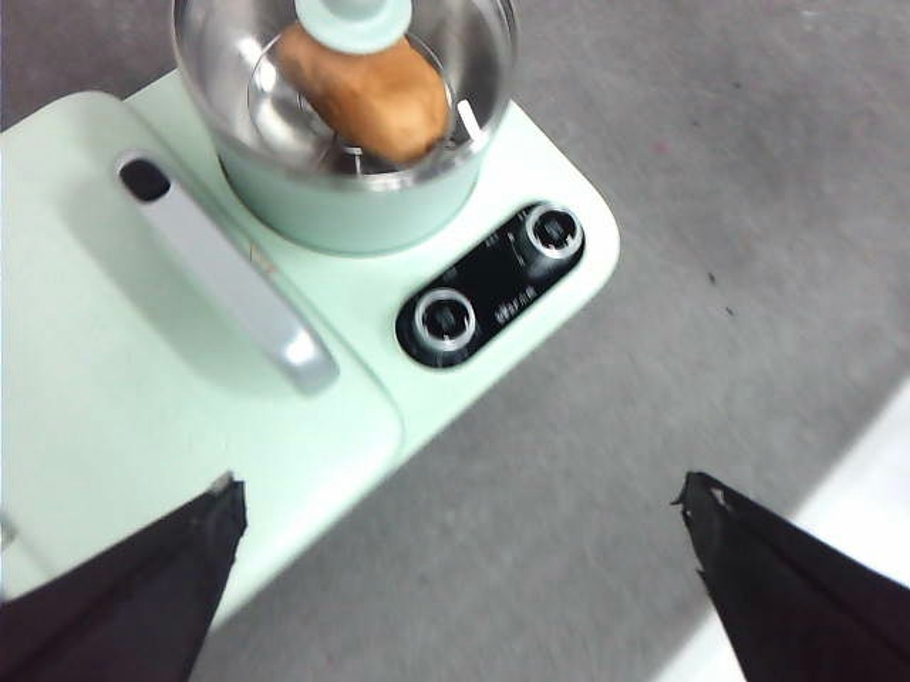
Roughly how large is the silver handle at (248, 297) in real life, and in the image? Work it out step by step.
True size ≈ 13.4 cm
Edge pixels: (120, 160), (328, 382)
Apparent size = √((328 - 120)² + (382 - 160)²) = 304 px
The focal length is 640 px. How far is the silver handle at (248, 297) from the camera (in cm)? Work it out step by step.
Distance = focal length · true size / apparent size = 640 · 13.4 / 304 = 28.2 cm
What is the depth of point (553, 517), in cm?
41.0
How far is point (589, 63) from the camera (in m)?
0.49
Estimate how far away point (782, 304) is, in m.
0.47
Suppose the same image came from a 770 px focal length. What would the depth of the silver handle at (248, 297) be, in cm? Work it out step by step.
Distance = focal length · true size / apparent size = 770 · 13.4 / 304 = 33.9 cm
